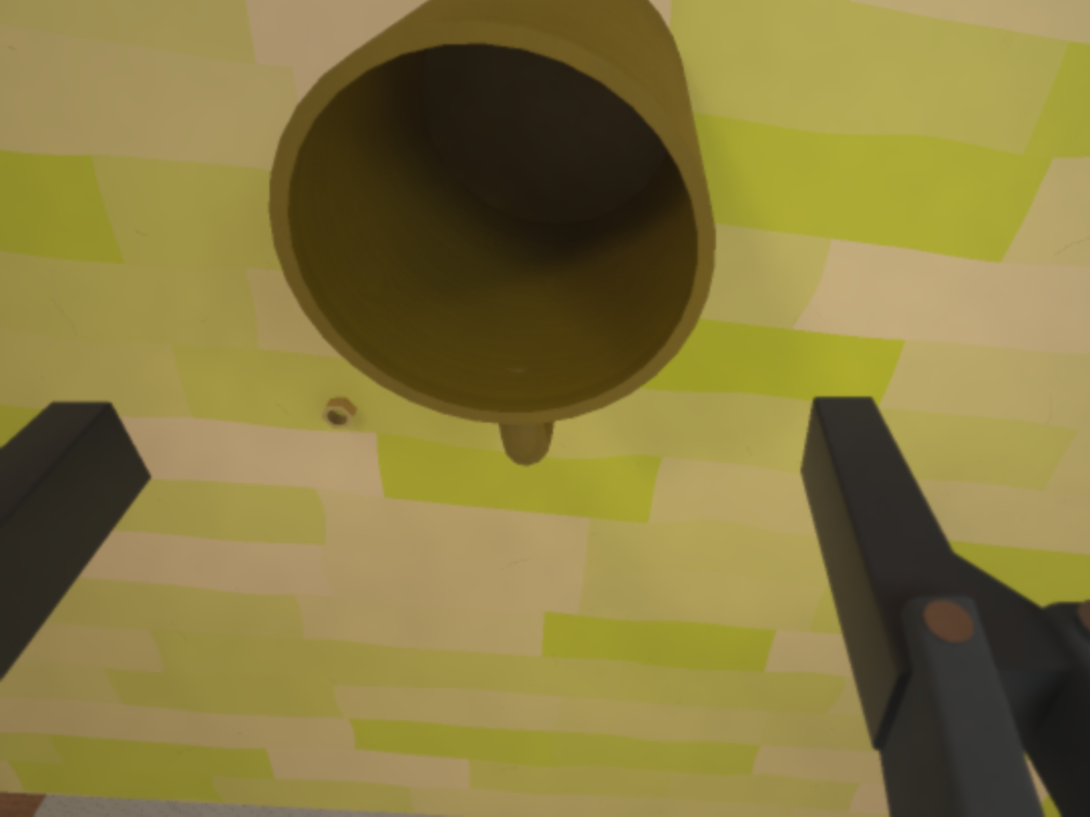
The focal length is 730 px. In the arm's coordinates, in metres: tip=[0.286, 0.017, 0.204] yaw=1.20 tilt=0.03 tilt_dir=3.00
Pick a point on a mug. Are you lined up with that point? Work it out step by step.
Mug: pixel (503, 200)
Going straight down, the gripper lands at: (552, 159)
Offset right in the picture ≈ -0.015 m
Offset up in the picture ≈ -0.012 m
Picture right, in the arm's axes = (cos(yaw), sin(yaw)) = (cos(1.20), sin(1.20)) = (0.362, 0.932)
Picture up, in the arm's axes = (-sin(yaw), cos(yaw)) = (-0.932, 0.362)
Move = offset right × picture right + offset up × picture up = -0.015 × (0.362, 0.932) + (-0.012) × (-0.932, 0.362) = (0.006, -0.018) m
New position = tip + move = (0.286, 0.017) + (0.006, -0.018) = (0.292, -0.001) m
Distance to move = √(0.006² + (-0.018)²) = 0.019 m
Lined up (within 0.02 m)? 0.019 < 0.02, so yes
